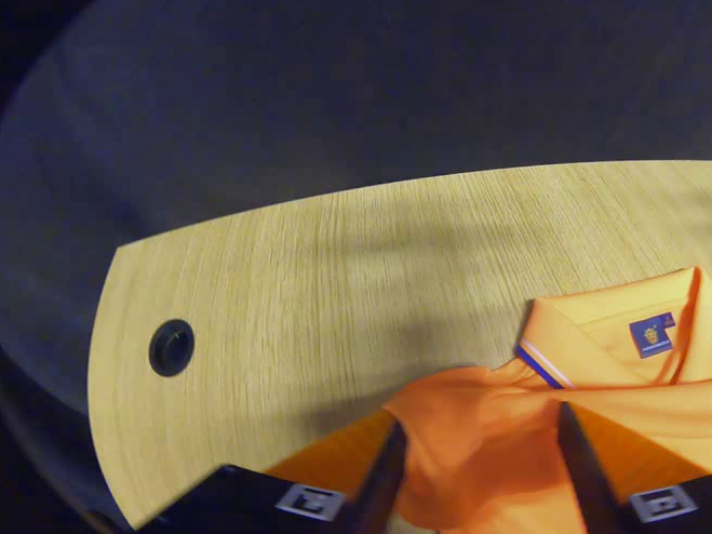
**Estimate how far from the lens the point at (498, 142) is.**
The point at (498, 142) sits 24.0 cm from the camera.

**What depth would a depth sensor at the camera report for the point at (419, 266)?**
From the lens, the point at (419, 266) is about 23.7 cm away.

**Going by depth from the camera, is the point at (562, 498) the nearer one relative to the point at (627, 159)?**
Yes.

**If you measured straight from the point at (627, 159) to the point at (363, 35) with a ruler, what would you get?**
The distance of the point at (627, 159) from the point at (363, 35) is about 27.7 cm.

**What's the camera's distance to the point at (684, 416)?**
The camera sees the point at (684, 416) at a depth of 11.0 cm.

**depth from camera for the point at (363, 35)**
The point at (363, 35) appears at a camera distance of 16.3 cm.

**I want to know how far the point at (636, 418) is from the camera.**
From the viewpoint of this photo, the point at (636, 418) is 12.2 cm away.

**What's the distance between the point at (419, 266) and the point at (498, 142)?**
A string stretched from the point at (419, 266) to the point at (498, 142) would measure 12.9 cm.

